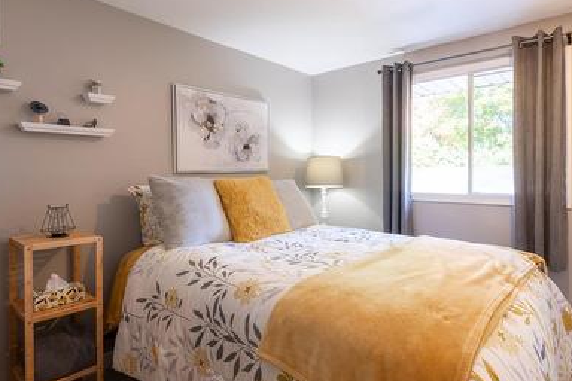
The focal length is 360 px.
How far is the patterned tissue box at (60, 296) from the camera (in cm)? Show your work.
Opposite edges: (33, 302), (86, 289)
Physical size ≈ 27.6 cm
Apparent size = √((86 − 33)² + (302 − 289)²) = 55 px
Distance = focal length × physical size ÷ apparent size = 360 × 27.6 ÷ 55 = 180.7 cm
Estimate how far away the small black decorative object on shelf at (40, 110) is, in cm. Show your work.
Opposite edges: (38, 100), (38, 121)
Physical size ≈ 11.5 cm
Apparent size = 121 − 100 = 21 px
Distance = focal length × physical size ÷ apparent size = 360 × 11.5 ÷ 21 = 197.1 cm
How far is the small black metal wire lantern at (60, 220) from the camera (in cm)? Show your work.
Opposite edges: (41, 225), (75, 225)
Physical size ≈ 19.7 cm
Apparent size = 75 − 41 = 34 px
Distance = focal length × physical size ÷ apparent size = 360 × 19.7 ÷ 34 = 208.6 cm
